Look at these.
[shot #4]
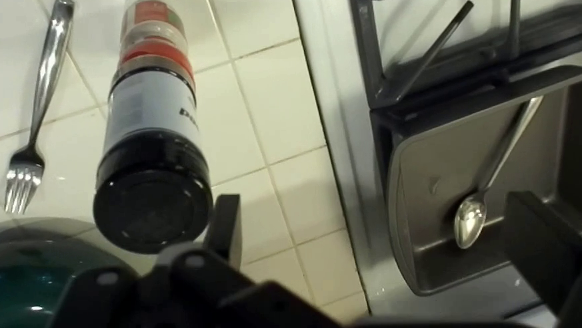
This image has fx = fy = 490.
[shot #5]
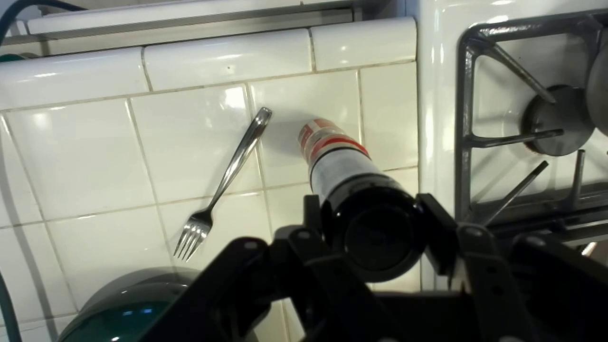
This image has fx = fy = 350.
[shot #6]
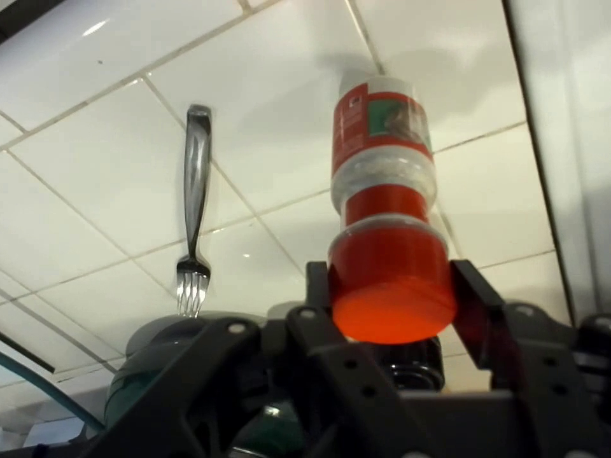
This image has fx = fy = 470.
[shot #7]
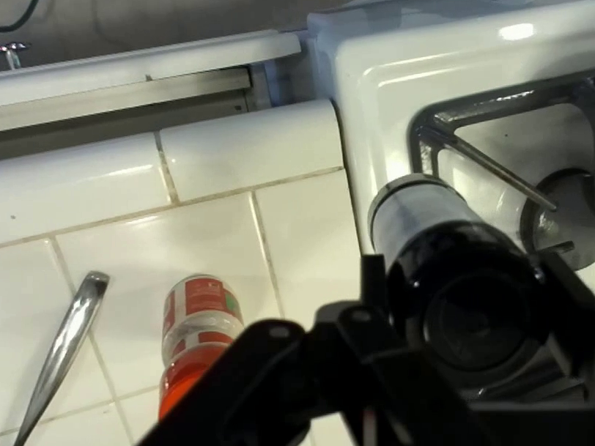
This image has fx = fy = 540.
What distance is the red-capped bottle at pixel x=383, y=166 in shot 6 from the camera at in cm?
17.8 cm
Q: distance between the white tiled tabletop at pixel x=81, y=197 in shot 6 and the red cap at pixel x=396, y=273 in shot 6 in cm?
24.6 cm
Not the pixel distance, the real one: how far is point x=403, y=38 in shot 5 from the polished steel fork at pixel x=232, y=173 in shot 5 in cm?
21.6 cm
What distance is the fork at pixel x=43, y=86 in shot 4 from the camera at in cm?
35.8 cm
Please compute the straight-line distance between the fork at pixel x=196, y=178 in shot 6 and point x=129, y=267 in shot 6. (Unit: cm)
11.9 cm
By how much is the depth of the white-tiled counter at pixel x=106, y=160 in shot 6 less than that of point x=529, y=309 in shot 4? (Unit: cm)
39.7 cm
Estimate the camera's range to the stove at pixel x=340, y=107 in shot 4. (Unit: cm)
44.5 cm
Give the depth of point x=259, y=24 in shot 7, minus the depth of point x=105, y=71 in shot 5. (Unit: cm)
85.7 cm
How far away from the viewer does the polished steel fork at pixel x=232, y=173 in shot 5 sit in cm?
35.4 cm
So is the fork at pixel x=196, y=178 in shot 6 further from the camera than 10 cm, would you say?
yes
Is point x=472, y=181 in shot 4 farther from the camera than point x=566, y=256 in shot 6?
yes
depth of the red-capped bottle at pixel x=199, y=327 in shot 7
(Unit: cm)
27.3 cm
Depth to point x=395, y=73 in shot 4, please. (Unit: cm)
45.4 cm
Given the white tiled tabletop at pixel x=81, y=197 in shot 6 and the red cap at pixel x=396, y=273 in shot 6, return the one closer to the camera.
the red cap
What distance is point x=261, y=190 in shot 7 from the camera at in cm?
33.0 cm
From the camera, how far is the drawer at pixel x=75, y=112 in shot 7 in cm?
35.4 cm
